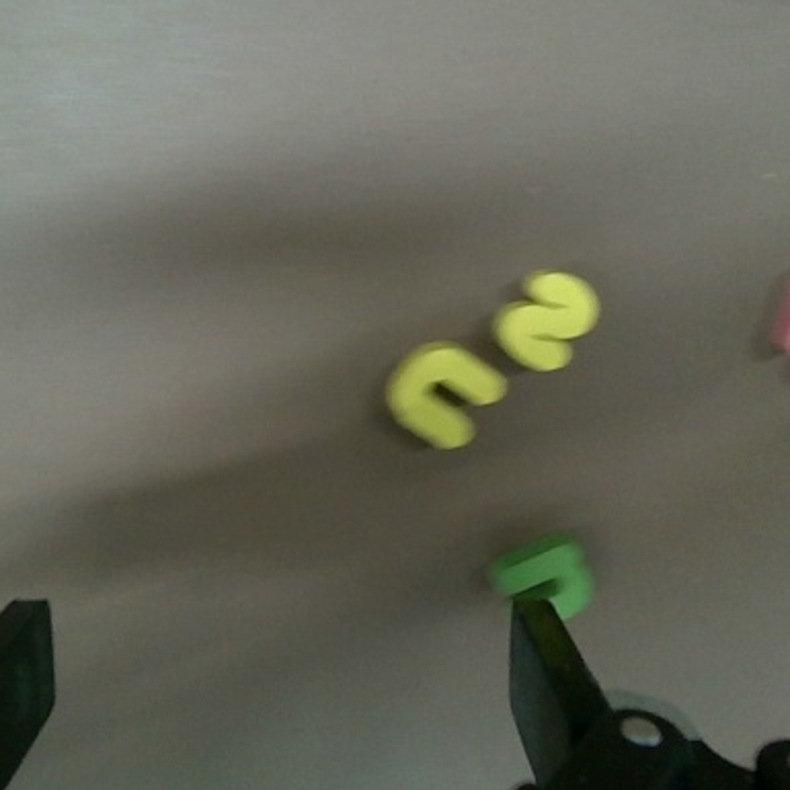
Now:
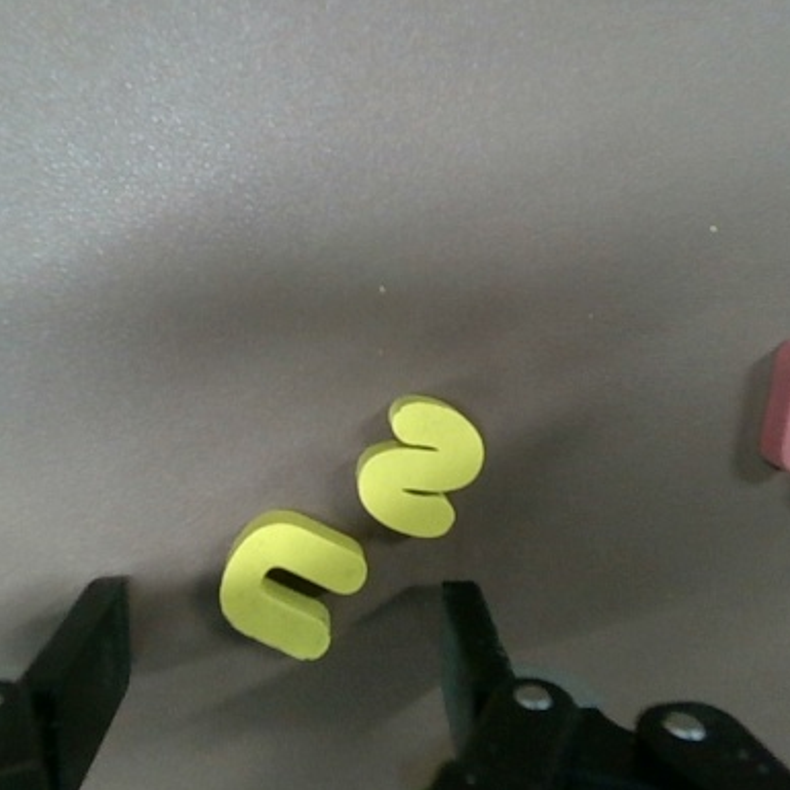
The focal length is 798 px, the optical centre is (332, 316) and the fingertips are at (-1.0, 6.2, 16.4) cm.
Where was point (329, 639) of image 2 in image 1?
[473, 433]
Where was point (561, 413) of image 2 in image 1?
[645, 295]
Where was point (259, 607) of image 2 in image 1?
[419, 408]
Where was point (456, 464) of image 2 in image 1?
[574, 320]
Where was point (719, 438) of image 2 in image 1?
[743, 326]
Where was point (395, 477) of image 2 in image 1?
[526, 326]
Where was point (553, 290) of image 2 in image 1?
[652, 206]
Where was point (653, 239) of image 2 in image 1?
[724, 178]
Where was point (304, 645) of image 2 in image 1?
[452, 437]
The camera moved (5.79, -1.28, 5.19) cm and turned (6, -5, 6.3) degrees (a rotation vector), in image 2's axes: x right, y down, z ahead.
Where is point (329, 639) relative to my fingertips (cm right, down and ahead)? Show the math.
In image 1: (473, 433)
Lens distortion: small
With the camera's turn undone = (473, 433) rotated by (-6, 5, -6.3) degrees = (567, 502)
Disparity in x = 567 - 329 = 238 px
Pixels from centre = 567 - 332 = 235 px
Depth = (focal length * move right - pixels from centre * move ahead) / disparity = (798 * 5.79 - 235 * 5.19) / 238 = (4620.42 - 1219.65) / 238 = 3400.77 / 238 = 14.3 cm
Right of the camera = (x - centre x) * depth / focal length = (329 - 332) * 14.3 / 798 = -0.1 cm
Down from the camera = (y - centre y) * depth / focal length = (639 - 316) * 14.3 / 798 = 5.8 cm
From the fingertips = (right, down, depth) - fingertips = (-0.1, 5.8, 14.3) - (-1.0, 6.2, 16.4) = (0.9, -0.4, -2.1) cm
Between the fingers? yes
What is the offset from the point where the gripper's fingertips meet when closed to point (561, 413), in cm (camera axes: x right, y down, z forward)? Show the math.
In image 1: (645, 295)
Lens distortion: small
With the camera's turn undone = (645, 295) rotated by (-6, 5, -6.3) degrees = (729, 340)
Disparity in x = 729 - 561 = 168 px
Pixels from centre = 729 - 332 = 397 px
Depth = (focal length * move right - pixels from centre * move ahead) / disparity = (798 * 5.79 - 397 * 5.19) / 168 = (4620.42 - 2060.43) / 168 = 2559.99 / 168 = 15.2 cm
Right of the camera = (x - centre x) * depth / focal length = (561 - 332) * 15.2 / 798 = 4.4 cm
Down from the camera = (y - centre y) * depth / focal length = (413 - 316) * 15.2 / 798 = 1.8 cm
From the fingertips = (right, down, depth) - fingertips = (4.4, 1.8, 15.2) - (-1.0, 6.2, 16.4) = (5.4, -4.4, -1.2) cm
Between the fingers? no
